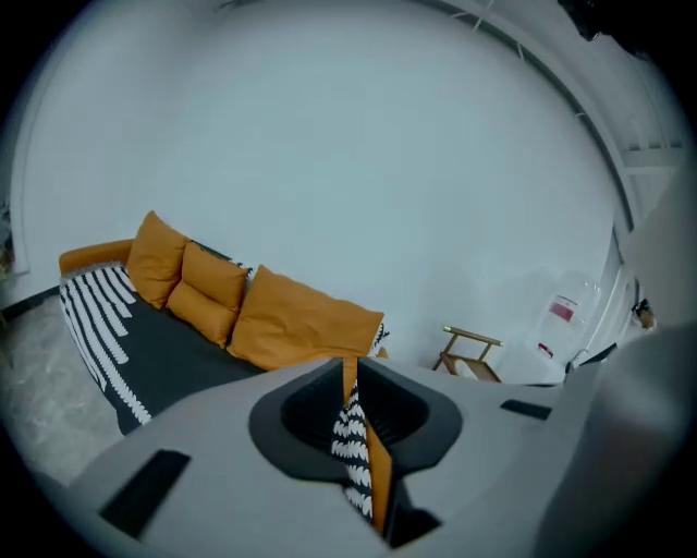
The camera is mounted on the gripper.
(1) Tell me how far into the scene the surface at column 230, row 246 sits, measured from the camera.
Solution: 0.674 m from the camera.
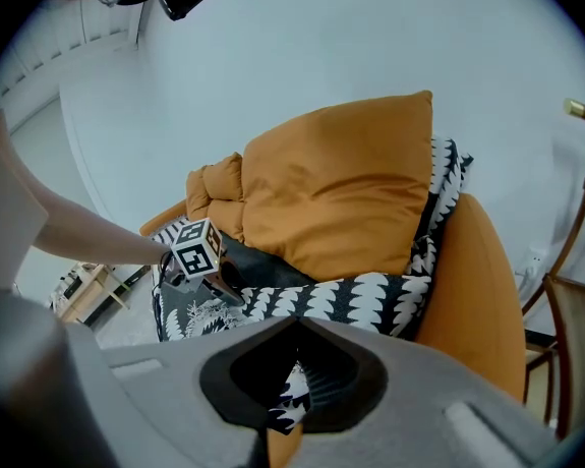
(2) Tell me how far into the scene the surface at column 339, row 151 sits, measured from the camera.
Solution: 0.228 m from the camera.
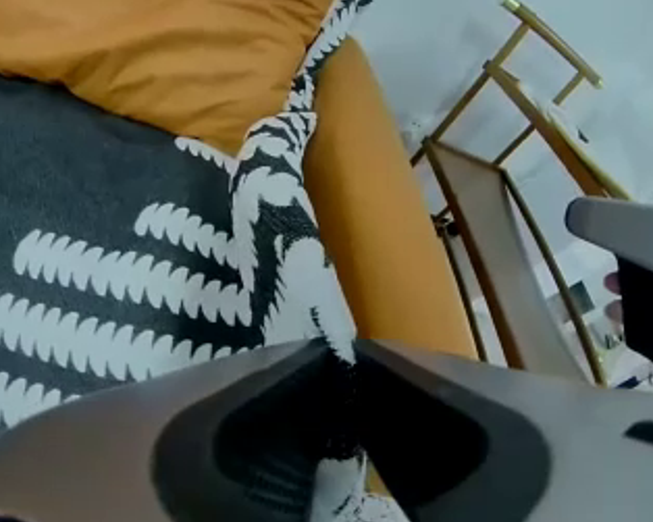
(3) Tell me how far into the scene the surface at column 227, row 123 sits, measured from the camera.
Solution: 0.353 m from the camera.
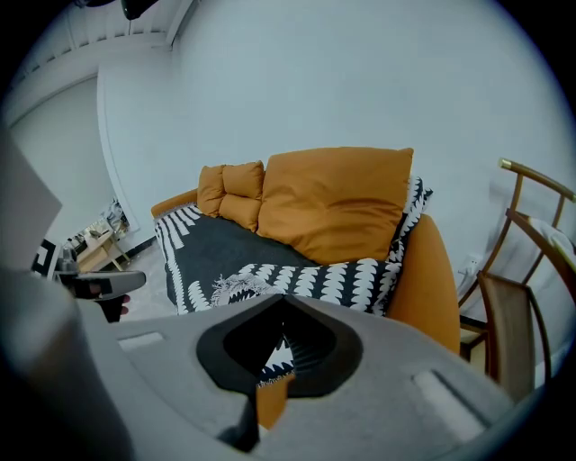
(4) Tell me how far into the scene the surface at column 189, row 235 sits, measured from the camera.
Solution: 0.674 m from the camera.
